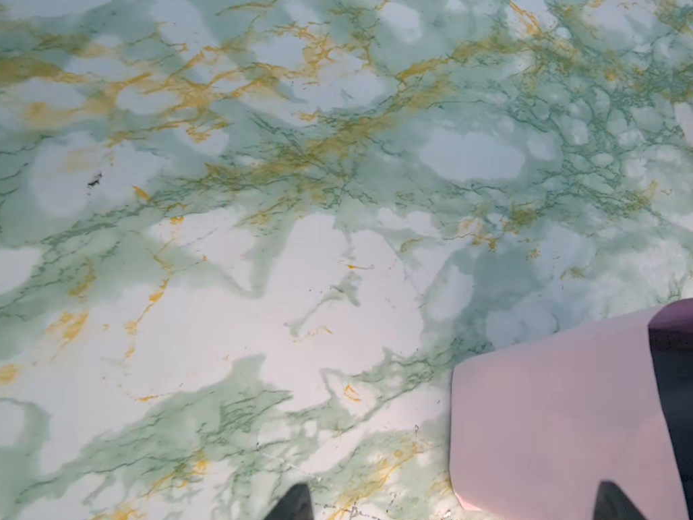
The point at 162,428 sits 267 millimeters from the camera.
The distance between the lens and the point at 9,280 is 269 millimeters.
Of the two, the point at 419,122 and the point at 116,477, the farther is the point at 419,122.
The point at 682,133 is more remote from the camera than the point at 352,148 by 59 millimeters.
